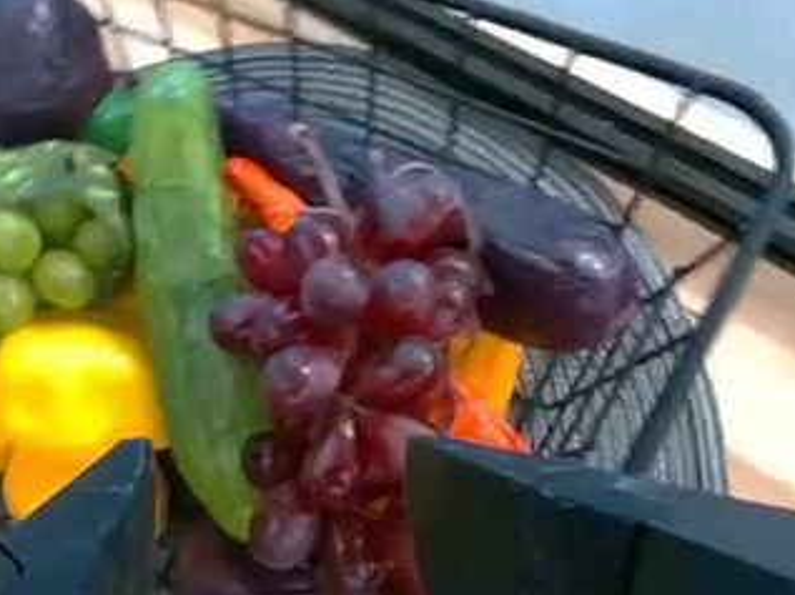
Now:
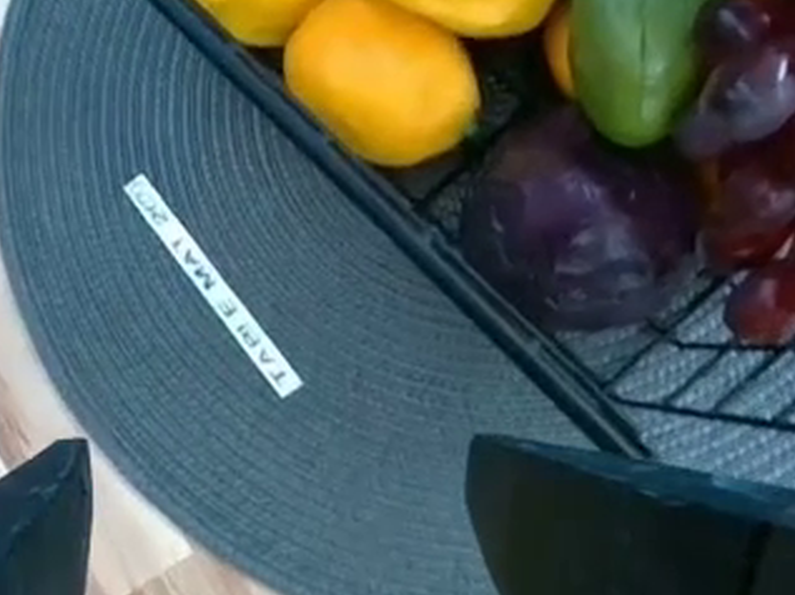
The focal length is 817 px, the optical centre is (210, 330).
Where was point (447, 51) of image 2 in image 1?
hidden
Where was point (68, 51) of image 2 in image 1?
out of view
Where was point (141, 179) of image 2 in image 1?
out of view
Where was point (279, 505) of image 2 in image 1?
out of view
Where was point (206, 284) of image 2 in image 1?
out of view
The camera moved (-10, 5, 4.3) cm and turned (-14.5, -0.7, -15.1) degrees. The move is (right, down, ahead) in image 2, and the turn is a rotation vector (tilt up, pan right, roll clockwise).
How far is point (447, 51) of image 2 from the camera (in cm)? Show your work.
In image 1: hidden, so can't triangulate
Depth by eye ≈ 23.9 cm
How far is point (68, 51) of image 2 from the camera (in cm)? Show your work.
In image 1: out of view, so can't triangulate
Depth by eye ≈ 31.6 cm
